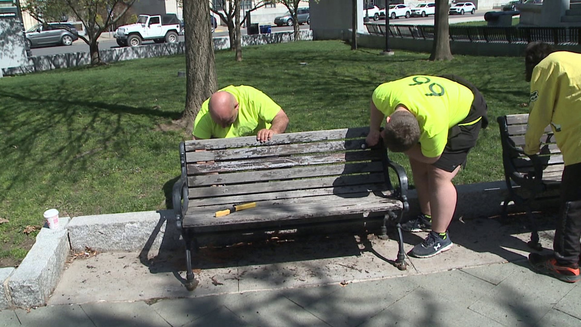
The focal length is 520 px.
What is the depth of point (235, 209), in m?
3.74
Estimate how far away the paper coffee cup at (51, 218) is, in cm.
387.9
